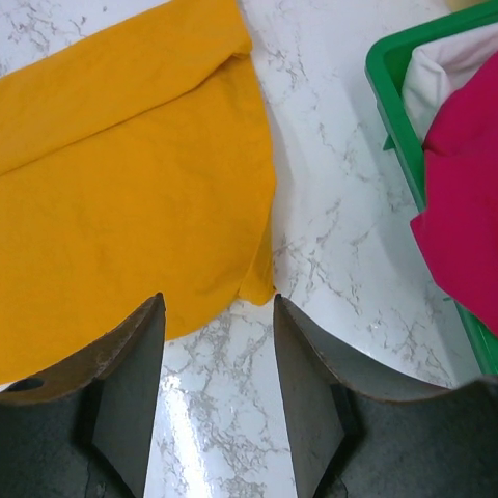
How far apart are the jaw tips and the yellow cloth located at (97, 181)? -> ~27.7 cm
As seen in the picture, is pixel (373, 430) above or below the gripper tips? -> below
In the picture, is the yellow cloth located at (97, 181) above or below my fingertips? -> above
